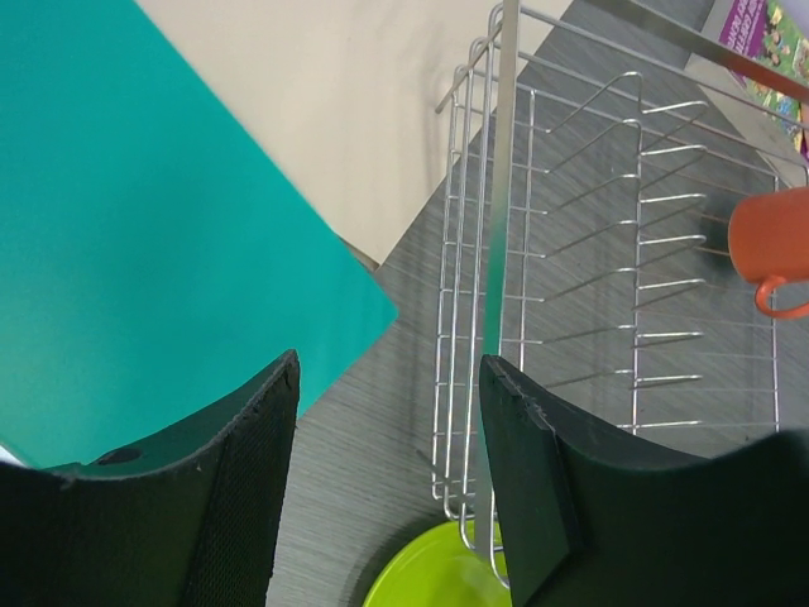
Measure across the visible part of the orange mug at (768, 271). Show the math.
True span ≈ 10.5 cm
Endpoints: (768, 194), (768, 315)
Span in pixels = 315 - 194 = 121 px
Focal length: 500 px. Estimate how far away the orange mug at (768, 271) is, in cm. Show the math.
Distance = focal length × true span / span in pixels = 500 × 10.5 / 121 = 43.4 cm
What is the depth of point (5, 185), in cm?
24.5
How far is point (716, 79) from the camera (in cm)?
45.9
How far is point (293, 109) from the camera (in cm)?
30.9
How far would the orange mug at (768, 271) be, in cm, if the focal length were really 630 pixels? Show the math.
Distance = focal length × true span / span in pixels = 630 × 10.5 / 121 = 54.7 cm
